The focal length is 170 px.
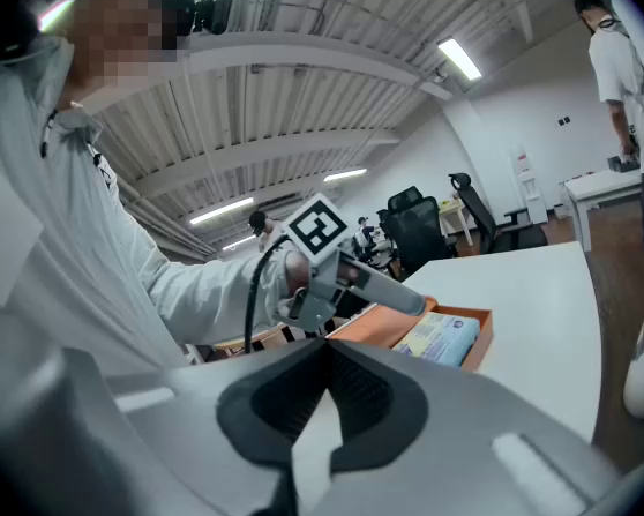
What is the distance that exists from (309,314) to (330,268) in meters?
0.066

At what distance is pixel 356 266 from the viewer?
186 millimetres

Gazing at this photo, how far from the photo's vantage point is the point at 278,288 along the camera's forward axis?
19.8 cm

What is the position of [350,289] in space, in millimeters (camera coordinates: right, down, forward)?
(30, 34, 184)

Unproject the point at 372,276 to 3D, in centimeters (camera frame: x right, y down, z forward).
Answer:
(5.4, 2.0, 18.3)

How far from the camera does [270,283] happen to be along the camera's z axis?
0.651ft

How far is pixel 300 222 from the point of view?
7.37 inches

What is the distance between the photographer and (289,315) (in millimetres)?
204

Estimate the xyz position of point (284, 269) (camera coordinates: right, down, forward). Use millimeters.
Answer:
(-43, 13, 199)

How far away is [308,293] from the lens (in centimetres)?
19.4

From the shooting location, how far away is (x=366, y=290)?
0.593 ft

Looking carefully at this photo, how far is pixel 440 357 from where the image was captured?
0.184 m

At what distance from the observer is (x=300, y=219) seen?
0.617 ft
